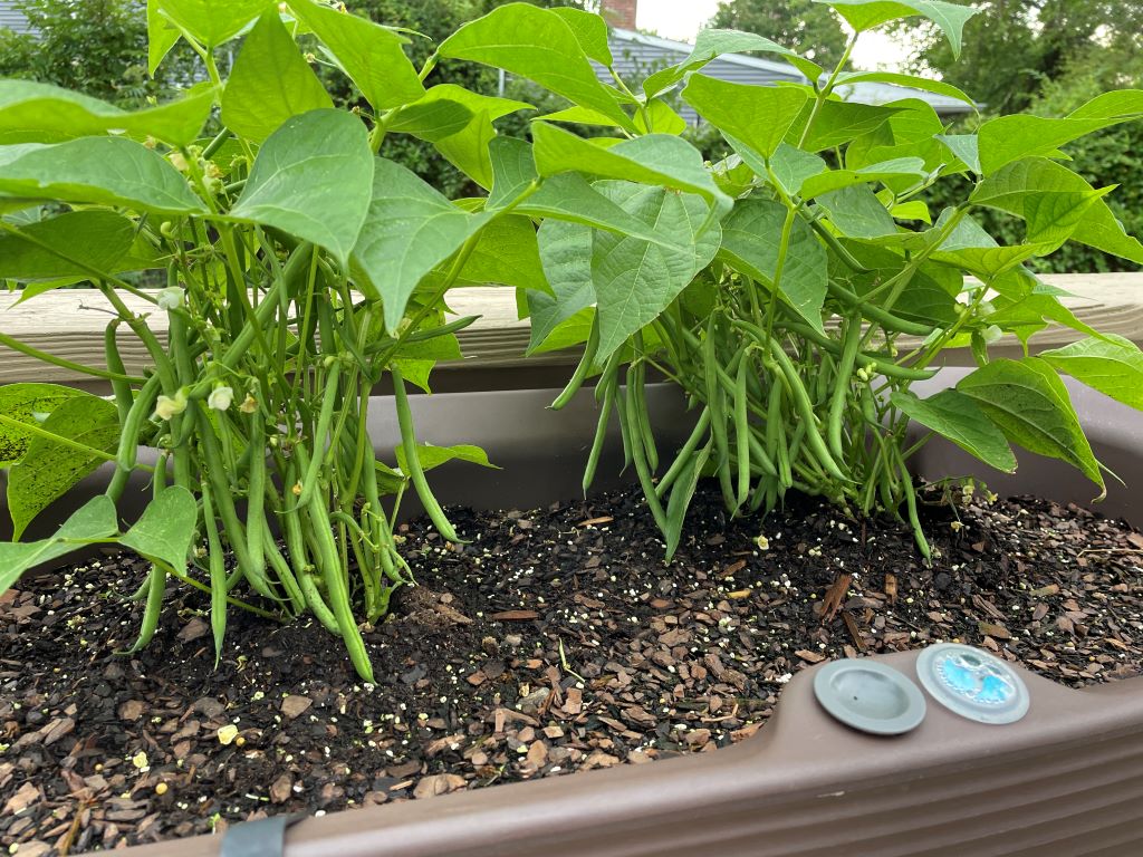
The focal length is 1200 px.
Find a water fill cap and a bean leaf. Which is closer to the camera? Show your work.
Water fill cap: pixel (972, 683), depth ~ 59.5 cm
Bean leaf: pixel (646, 262), depth ~ 66.4 cm
Comparison: 59.5 < 66.4
Closer to the camera: water fill cap
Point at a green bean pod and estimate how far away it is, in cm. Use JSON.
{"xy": [718, 416], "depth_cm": 82.4}
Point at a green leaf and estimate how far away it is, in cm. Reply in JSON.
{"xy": [627, 161], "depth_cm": 51.7}
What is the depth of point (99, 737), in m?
0.667
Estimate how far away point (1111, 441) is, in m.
0.963
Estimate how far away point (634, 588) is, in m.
0.836
